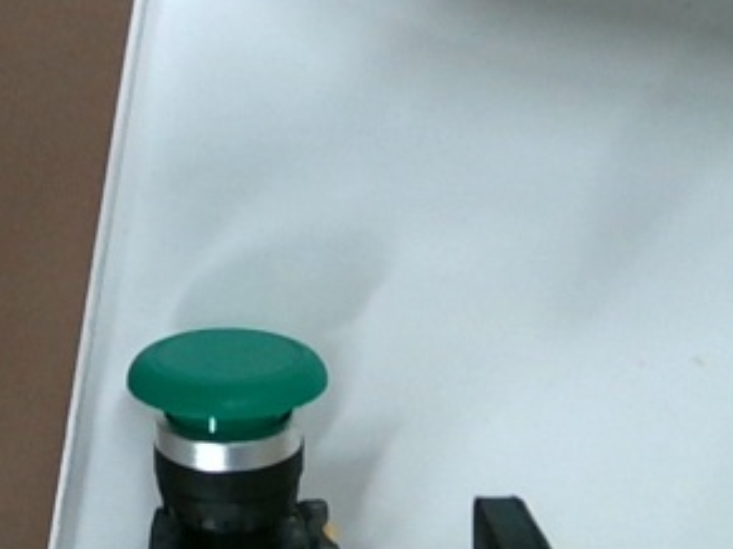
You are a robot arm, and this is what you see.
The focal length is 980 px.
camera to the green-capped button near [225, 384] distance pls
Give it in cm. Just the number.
17.7
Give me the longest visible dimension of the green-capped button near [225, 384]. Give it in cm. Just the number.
3.6
